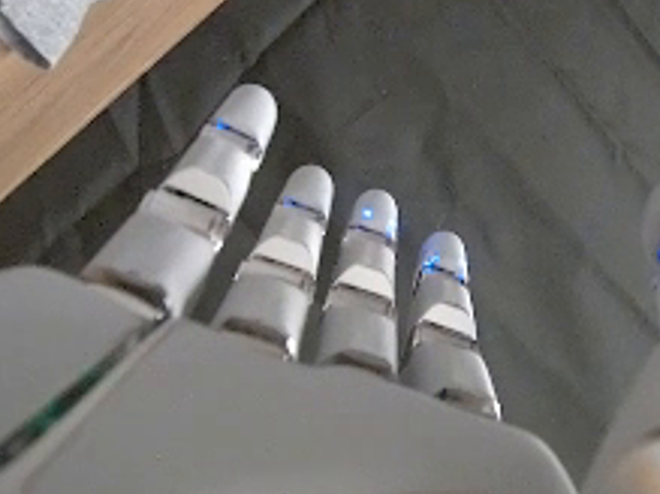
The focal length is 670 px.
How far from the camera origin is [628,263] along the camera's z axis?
0.589 m

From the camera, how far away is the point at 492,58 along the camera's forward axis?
57.6 cm

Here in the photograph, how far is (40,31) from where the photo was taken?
1.115ft

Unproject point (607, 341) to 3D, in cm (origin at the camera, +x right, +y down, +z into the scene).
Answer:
(25.7, 8.1, 59.1)

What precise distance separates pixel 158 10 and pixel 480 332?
0.353 metres

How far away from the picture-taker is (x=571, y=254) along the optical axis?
0.586 meters

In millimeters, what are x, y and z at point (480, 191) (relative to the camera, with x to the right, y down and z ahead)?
(137, -46, 579)

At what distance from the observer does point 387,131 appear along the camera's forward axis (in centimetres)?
57.3

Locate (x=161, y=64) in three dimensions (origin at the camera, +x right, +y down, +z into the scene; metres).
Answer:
(-0.134, -0.139, 0.562)

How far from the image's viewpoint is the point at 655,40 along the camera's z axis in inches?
23.08

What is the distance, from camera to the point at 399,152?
57.4 cm

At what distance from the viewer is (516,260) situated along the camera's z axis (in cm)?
58.3

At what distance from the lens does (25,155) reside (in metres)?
0.517

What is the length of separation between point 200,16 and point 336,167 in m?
0.156

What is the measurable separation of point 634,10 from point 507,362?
0.327 m
